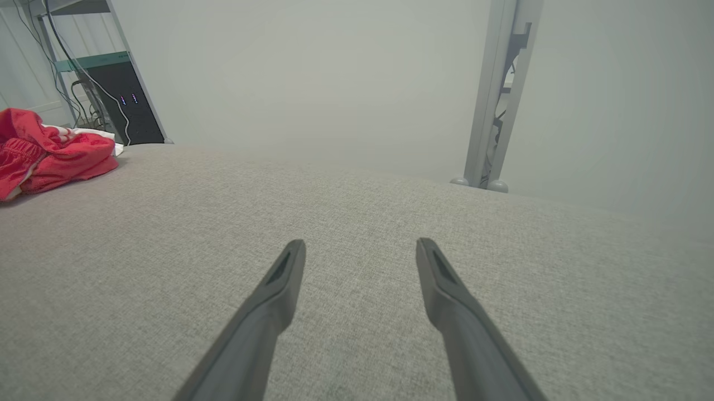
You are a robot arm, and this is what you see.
the depth at the surface at <277, 200>, in cm?

Looks like 25.6 centimetres.

Is the surface at <238, 78> more remote from the camera than the surface at <149, 262>? Yes or no?

Yes

Check whether the distance from the camera to the surface at <622, 197> is below 30 centimetres. Yes or no?

No

Estimate, in the real 3D scene, the distance from the surface at <497, 108> to the surface at <238, 78>. Use cm.

The distance is about 60.5 centimetres.

